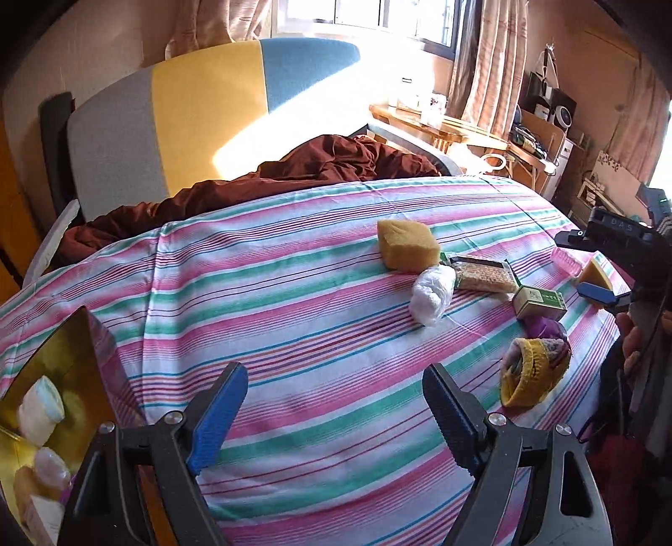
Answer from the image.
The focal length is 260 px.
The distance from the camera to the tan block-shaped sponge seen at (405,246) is 27 cm.
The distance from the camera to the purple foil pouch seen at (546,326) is 20 cm.
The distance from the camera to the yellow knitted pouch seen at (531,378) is 16 cm.
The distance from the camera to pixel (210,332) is 22 cm.
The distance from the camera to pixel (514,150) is 117 cm.
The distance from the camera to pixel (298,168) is 50 cm.
